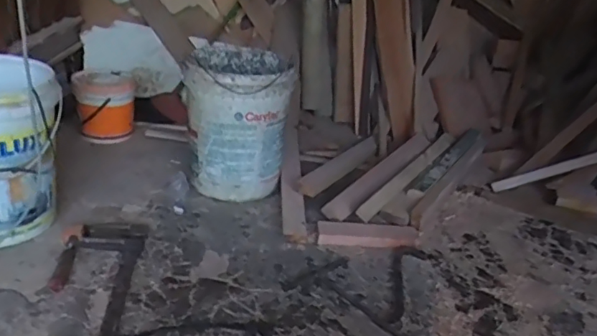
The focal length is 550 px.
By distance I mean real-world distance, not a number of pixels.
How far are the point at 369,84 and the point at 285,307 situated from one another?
1.167 metres

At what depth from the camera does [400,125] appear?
2042 mm

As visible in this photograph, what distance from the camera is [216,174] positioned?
148.2 cm

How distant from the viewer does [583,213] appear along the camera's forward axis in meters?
1.716

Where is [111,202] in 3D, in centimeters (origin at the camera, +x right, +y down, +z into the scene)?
(-50.6, 9.2, 148.6)

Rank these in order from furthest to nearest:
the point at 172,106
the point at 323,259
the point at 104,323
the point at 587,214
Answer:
1. the point at 172,106
2. the point at 587,214
3. the point at 323,259
4. the point at 104,323

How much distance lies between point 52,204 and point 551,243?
1.339 metres

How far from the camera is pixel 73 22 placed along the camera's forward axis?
194.1 centimetres

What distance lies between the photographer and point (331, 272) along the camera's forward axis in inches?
50.37

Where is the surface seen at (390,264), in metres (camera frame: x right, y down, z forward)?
(0.225, 0.235, 1.337)

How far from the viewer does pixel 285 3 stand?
2.104m

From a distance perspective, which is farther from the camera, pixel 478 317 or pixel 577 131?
pixel 577 131

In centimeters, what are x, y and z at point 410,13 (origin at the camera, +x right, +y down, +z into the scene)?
(43.7, -60.2, 213.7)

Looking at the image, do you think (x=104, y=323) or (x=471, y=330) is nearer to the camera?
(x=104, y=323)

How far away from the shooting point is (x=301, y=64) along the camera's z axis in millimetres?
2121

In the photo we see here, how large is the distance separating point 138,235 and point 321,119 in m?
1.007

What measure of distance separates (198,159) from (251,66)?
0.339 meters

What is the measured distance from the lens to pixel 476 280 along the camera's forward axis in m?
1.328

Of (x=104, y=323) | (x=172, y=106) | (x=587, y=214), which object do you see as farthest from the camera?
(x=172, y=106)

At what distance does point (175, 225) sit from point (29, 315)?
41.7 cm

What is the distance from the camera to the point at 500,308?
1.242 metres

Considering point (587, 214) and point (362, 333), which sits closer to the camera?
point (362, 333)

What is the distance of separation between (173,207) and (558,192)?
120.0 centimetres
